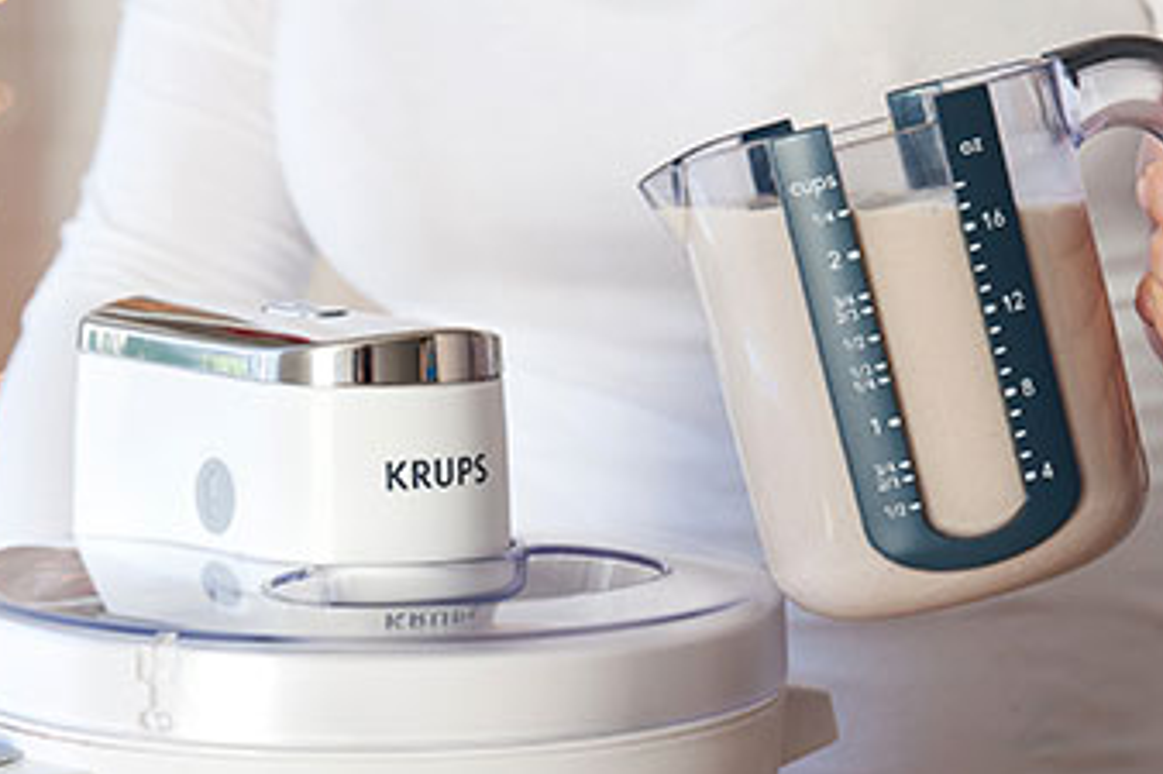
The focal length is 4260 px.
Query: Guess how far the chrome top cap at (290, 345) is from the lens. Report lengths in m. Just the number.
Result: 1.053
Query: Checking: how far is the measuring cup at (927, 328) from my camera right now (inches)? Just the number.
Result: 43.8
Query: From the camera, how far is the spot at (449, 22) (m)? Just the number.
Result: 1.489
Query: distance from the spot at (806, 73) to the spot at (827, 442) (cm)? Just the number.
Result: 33.0
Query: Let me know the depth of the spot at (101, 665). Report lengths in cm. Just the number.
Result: 103.1
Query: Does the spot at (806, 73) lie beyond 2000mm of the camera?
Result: no
